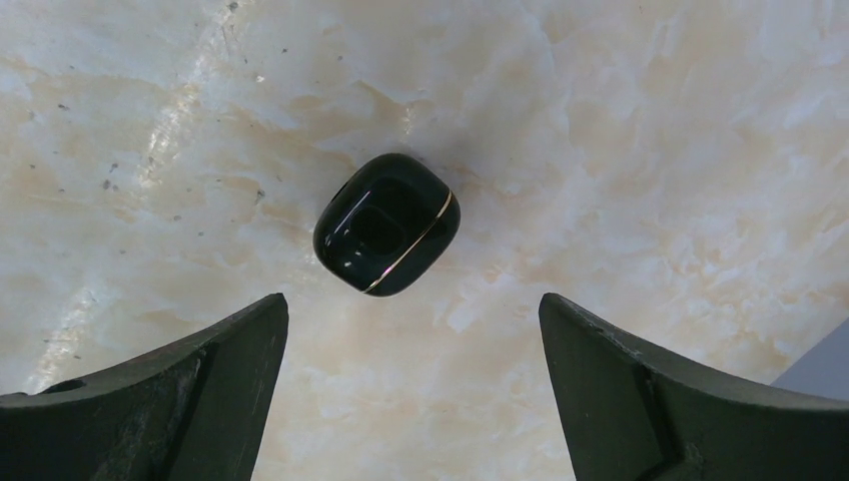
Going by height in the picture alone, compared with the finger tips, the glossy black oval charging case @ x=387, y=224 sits higher.
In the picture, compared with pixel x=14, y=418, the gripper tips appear higher.
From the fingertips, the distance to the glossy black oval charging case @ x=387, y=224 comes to 29 millimetres.
